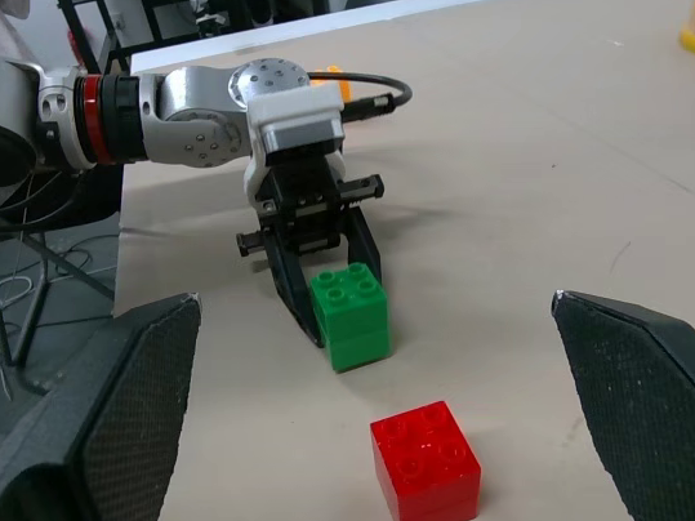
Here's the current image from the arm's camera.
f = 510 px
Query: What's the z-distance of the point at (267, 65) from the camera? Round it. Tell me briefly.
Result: The point at (267, 65) sits 33 centimeters from the camera.
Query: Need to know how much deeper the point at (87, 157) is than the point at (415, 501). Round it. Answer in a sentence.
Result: Compared with the point at (415, 501), the point at (87, 157) is farther from the lens by 15 centimeters.
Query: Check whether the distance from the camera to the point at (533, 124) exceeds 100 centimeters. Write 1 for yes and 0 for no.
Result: 0
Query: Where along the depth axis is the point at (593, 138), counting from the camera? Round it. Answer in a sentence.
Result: By my estimate, the point at (593, 138) is 42 centimeters from the camera.
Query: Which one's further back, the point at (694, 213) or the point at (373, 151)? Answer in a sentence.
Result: In this photo, of the point at (694, 213) and the point at (373, 151), the more distant one is the point at (373, 151).
